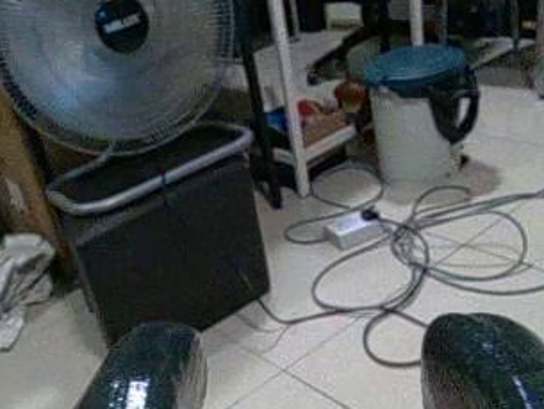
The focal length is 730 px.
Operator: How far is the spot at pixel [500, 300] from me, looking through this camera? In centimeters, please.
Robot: The camera is 138.8 cm from the spot at pixel [500, 300].
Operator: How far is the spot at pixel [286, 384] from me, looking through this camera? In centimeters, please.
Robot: The camera is 127.8 cm from the spot at pixel [286, 384].
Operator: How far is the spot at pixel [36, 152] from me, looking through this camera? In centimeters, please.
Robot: The camera is 148.3 cm from the spot at pixel [36, 152].
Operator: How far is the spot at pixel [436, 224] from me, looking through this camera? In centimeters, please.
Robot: The camera is 166.8 cm from the spot at pixel [436, 224].
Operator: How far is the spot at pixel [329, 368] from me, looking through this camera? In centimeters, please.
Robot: The camera is 130.0 cm from the spot at pixel [329, 368].
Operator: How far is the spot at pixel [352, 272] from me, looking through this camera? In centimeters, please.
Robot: The camera is 155.6 cm from the spot at pixel [352, 272].
